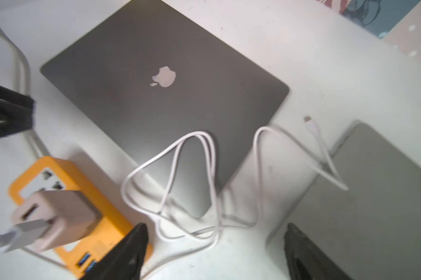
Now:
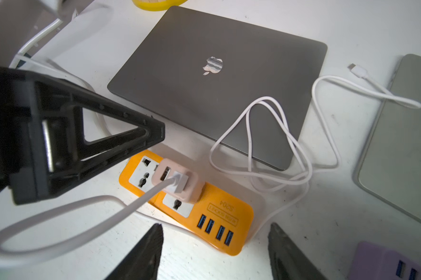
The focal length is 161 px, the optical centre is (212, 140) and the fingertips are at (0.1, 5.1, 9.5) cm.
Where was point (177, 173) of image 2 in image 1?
[42, 216]
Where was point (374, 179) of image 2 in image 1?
[282, 253]
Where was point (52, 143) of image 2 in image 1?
out of view
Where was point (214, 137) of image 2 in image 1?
[137, 162]
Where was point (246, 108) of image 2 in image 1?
[180, 138]
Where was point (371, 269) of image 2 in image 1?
out of view
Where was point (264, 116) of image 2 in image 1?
[196, 153]
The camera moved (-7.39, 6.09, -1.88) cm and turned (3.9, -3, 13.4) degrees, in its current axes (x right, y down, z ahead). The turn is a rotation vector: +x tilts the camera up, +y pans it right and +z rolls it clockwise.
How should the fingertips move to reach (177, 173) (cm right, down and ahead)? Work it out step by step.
Same point in image 1: (42, 216)
Lens distortion: small
With the camera's turn undone = (42, 216) rotated by (-3.9, 3, -13.4) degrees = (75, 262)
Parallax in x = 75 - 177 = -102 px
Pixels from centre = 75 - 212 = -137 px
Depth = (focal length × move right - pixels from centre × move ahead) / parallax = (161 × (-7.39) - (-137) × (-1.88)) / (-102) = (-1189.79 - 257.56) / (-102) = -1447.35 / (-102) = 14.2 cm
Right of the camera ≈ -3.1 cm
Down from the camera ≈ 2.7 cm
From the fingertips = (right, down, depth) - fingertips = (-3.1, 2.7, 14.2) - (0.1, 5.1, 9.5) = (-3.2, -2.4, 4.7) cm
Would closing now pinch that exact spot? no
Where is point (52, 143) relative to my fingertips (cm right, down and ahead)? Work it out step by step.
Same point in image 1: out of view, so can't triangulate
Depth by eye ≈ 8.4 cm
Right of the camera = (x - centre x) × depth / focal length = (52 - 212) × 8.4 / 161 = -8.3 cm
Down from the camera = (y - centre y) × depth / focal length = (143 - 140) × 8.4 / 161 = 0.2 cm
From the fingertips = (right, down, depth) - fingertips = (-8.3, 0.2, 8.4) - (0.1, 5.1, 9.5) = (-8.4, -4.9, -1.1) cm
Would closing now pinch that exact spot? no
